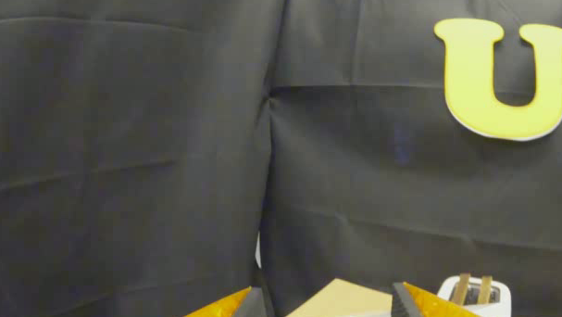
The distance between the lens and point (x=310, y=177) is 88.2 centimeters.
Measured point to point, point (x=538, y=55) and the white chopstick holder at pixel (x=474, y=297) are 63.0 centimeters apart.
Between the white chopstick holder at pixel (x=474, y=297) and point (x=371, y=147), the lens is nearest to the white chopstick holder at pixel (x=474, y=297).
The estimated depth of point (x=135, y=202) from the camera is 68.6 centimeters.
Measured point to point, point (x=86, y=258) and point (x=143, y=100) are 47.4 centimeters apart.
